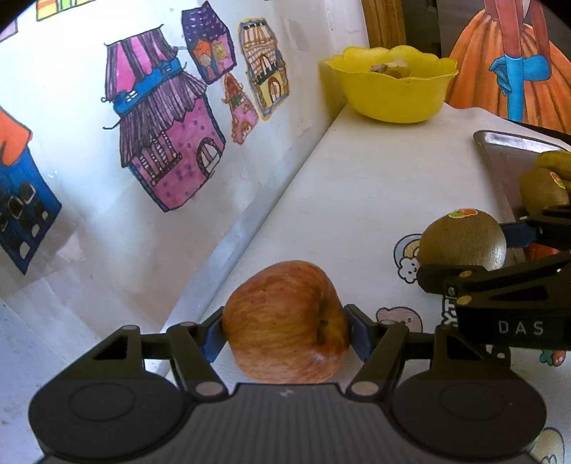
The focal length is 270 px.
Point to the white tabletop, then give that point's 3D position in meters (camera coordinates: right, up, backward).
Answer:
[357,186], at (0.073, 0.064, -0.262)

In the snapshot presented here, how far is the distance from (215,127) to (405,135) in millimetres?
287

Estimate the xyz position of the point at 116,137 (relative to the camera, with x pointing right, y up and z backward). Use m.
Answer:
(-0.081, 0.052, -0.098)

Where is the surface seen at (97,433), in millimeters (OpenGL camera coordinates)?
(-41, -40, -35)

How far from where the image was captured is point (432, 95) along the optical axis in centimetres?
27.5

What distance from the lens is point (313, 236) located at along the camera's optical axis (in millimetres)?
222

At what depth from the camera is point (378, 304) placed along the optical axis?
0.165m

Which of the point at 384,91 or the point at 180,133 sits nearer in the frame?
the point at 180,133

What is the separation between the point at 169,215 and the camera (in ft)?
0.447

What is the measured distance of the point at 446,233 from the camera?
0.483 ft

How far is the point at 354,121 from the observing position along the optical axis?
388 mm

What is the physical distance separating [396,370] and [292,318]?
0.157 ft

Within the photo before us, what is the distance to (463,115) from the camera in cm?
35.8

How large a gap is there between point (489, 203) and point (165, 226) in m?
0.281

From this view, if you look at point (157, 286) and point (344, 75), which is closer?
point (157, 286)

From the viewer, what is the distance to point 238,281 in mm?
201

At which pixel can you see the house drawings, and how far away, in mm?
[161, 136], 122 mm

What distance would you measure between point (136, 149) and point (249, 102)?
0.371 ft

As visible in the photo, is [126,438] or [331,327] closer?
[126,438]
